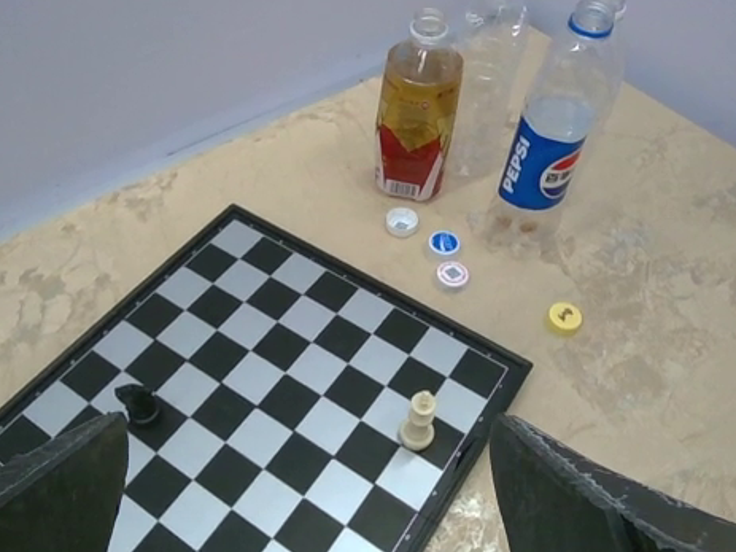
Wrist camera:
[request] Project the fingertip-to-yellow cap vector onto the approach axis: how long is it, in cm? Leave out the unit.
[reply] 28.5
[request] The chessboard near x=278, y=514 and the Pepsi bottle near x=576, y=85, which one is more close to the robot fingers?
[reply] chessboard
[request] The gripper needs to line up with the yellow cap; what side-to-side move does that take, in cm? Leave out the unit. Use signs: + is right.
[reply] 20.7
